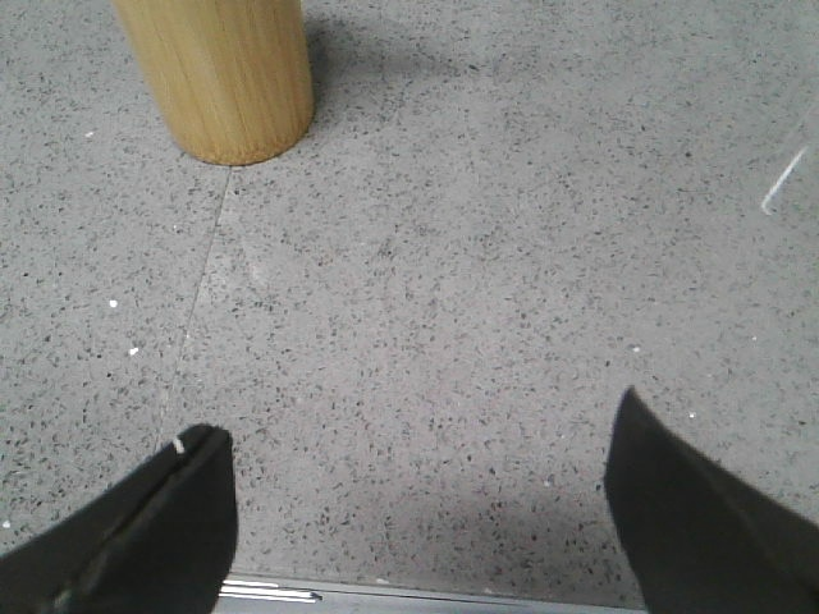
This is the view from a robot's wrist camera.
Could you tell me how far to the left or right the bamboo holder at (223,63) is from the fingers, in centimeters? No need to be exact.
left: 8
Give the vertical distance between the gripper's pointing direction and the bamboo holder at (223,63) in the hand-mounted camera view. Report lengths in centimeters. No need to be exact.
up: 7
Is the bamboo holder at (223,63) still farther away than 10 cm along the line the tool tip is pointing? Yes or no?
Yes
